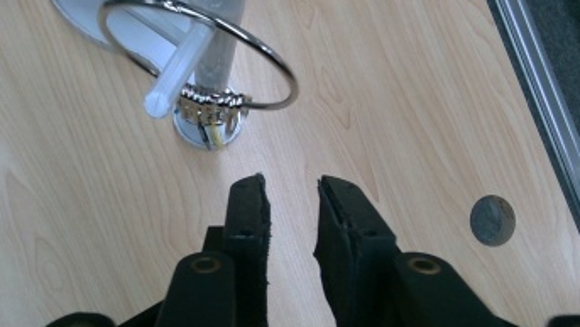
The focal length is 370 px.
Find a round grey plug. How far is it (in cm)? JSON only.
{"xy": [492, 219], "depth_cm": 35.6}
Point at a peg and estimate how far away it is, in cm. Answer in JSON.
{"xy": [178, 70], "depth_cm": 10.4}
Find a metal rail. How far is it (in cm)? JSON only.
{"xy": [552, 107], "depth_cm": 102.9}
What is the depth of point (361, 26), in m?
0.34
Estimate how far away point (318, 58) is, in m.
0.33
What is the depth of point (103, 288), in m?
0.29
